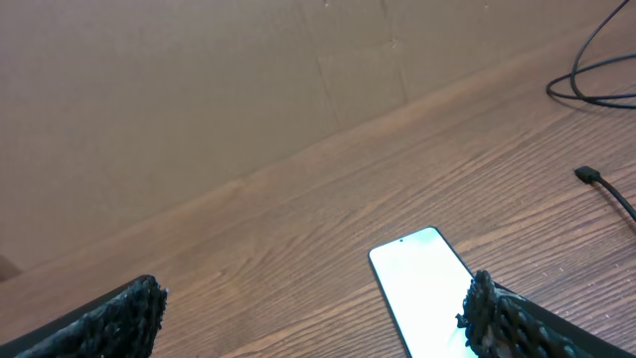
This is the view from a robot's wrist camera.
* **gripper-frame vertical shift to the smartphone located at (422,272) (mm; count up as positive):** -134
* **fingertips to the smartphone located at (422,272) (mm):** 228
